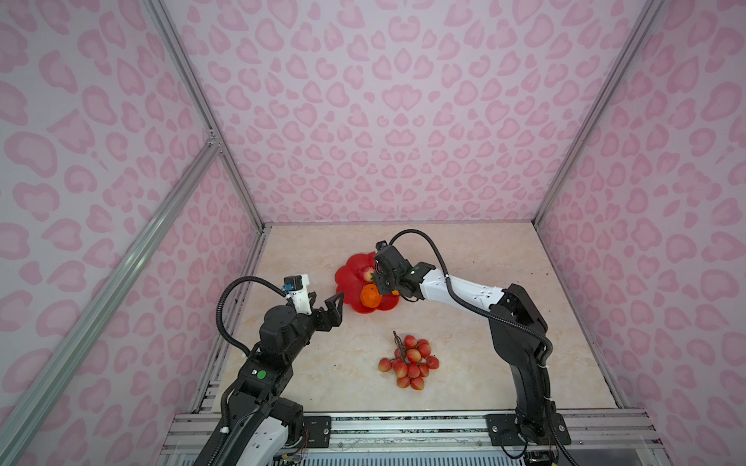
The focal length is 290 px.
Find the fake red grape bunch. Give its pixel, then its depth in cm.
(412, 361), 81.3 cm
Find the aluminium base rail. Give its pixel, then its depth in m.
(358, 435), 0.751 m
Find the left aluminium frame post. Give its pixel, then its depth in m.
(214, 133), 0.922 m
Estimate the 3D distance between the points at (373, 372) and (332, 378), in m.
0.121
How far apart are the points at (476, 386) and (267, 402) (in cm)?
57.2
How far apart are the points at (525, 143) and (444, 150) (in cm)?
27.1
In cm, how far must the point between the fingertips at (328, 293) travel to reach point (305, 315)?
11.2
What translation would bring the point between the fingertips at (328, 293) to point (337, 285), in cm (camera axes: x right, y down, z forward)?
-1.7, 1.0, 24.3
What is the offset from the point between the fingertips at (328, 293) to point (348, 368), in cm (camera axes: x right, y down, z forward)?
3.7, 23.8, 10.6
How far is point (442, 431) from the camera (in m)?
0.757
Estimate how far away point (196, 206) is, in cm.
88.0
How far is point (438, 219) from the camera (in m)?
1.265
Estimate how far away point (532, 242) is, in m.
1.185
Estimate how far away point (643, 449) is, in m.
0.722
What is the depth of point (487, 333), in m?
0.923
